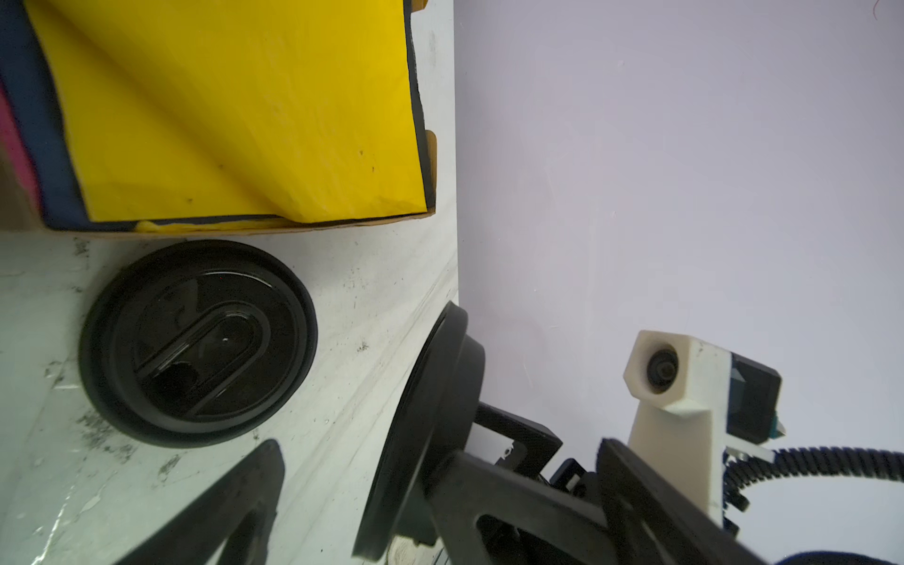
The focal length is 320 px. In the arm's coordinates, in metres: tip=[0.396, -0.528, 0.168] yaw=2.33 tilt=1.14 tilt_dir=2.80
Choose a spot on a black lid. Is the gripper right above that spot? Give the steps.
Black lid: at (199, 334)
Where the gripper would land: (440, 461)
Error right in the image ≈ -0.008 m
Error up in the image ≈ 0.027 m
Image right, in the arm's axes = (cos(yaw), sin(yaw)) = (cos(2.33), sin(2.33)) = (-0.688, 0.725)
Image up, in the arm's axes = (-sin(yaw), cos(yaw)) = (-0.725, -0.688)
Move = error right * image right + error up * image up = -0.008 * (-0.688, 0.725) + 0.027 * (-0.725, -0.688) = (-0.014, -0.024) m
Target = tip + move = (0.396, -0.528) + (-0.014, -0.024) = (0.382, -0.552) m
Length of the move = sqrt((-0.014)^2 + (-0.024)^2) = 0.028 m
Lined up (within 0.02 m)? 0.028 >= 0.02, so no
